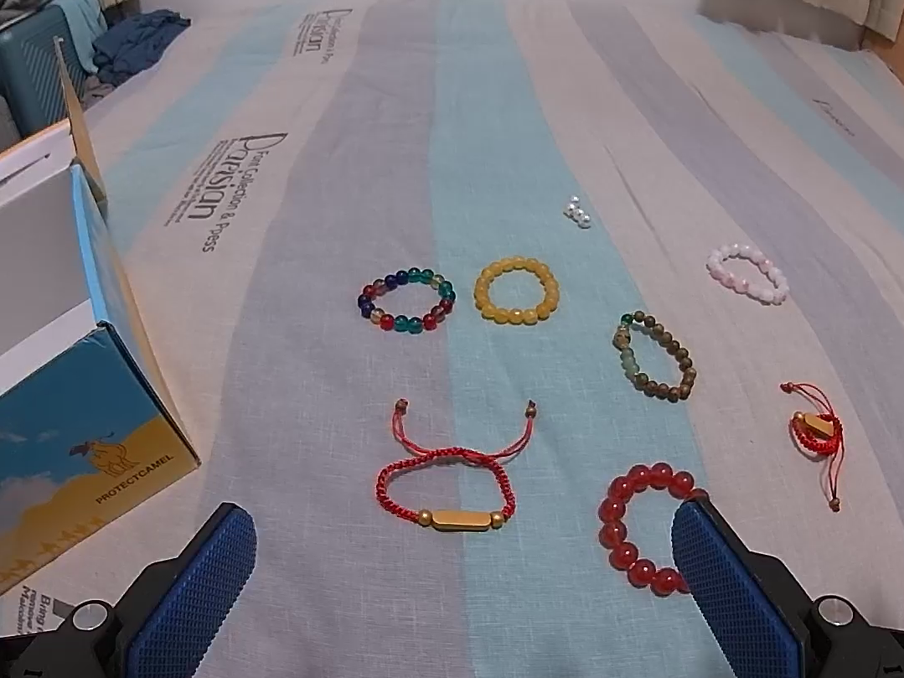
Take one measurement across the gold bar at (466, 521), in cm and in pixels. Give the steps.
True size ≈ 2.9 cm
Opposite edges: (431, 521), (490, 521)
Size in pixels = 490 − 431 = 59 px
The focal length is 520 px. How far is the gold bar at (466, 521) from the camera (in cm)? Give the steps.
Depth = focal length × true size / size in pixels = 520 × 2.9 / 59 = 25.6 cm
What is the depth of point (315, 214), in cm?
43.5
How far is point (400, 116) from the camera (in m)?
0.589
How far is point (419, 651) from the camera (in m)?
0.215
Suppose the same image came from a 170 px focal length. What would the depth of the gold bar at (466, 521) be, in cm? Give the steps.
Depth = focal length × true size / size in pixels = 170 × 2.9 / 59 = 8.4 cm
